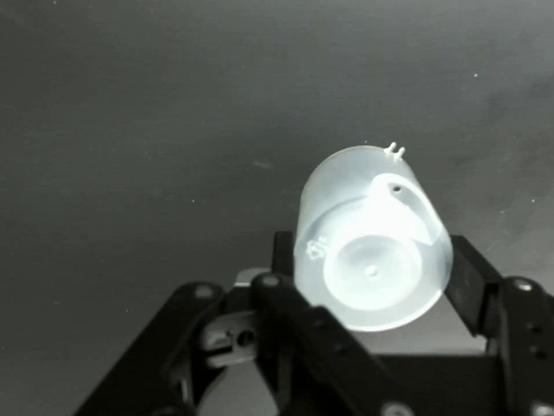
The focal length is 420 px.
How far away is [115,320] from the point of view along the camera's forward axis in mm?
336

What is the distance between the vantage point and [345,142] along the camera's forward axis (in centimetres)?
25.4

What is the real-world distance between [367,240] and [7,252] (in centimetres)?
28.3

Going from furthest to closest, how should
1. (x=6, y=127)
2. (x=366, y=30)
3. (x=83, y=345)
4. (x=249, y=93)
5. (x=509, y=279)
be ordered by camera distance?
(x=83, y=345) → (x=6, y=127) → (x=249, y=93) → (x=366, y=30) → (x=509, y=279)

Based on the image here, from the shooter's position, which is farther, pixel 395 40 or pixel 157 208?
pixel 157 208

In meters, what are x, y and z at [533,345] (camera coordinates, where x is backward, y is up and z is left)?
(-0.088, -0.029, -0.055)

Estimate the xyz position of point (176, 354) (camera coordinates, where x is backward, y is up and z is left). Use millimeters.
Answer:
(-92, -31, 21)

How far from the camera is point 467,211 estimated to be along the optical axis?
10.50 inches

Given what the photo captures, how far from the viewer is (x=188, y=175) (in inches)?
10.77

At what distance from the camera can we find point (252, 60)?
0.780 ft

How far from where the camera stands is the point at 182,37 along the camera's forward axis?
9.28 inches

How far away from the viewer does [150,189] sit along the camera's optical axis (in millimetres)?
280

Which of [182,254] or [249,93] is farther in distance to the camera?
[182,254]

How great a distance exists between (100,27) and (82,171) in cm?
9.1

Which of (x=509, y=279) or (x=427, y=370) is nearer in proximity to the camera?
(x=427, y=370)

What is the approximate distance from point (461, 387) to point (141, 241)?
253 millimetres

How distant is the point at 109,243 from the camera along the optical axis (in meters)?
0.303

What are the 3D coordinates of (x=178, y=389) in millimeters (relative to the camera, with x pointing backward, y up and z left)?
(-90, -38, 21)

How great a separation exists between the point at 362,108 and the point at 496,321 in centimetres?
15.4

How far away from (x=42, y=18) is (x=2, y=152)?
0.300 feet

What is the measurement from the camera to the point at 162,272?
1.019ft

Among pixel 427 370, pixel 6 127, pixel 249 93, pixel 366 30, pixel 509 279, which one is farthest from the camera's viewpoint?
pixel 6 127

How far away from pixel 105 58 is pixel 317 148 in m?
0.132
